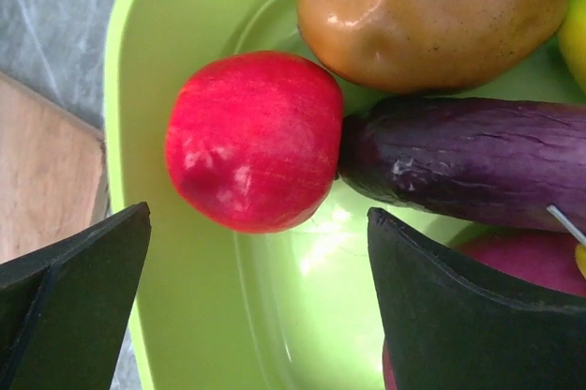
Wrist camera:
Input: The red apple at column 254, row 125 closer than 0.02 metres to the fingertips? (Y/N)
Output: N.
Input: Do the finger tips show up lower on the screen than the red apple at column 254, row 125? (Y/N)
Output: Y.
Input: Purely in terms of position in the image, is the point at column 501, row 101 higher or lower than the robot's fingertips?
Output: Higher.
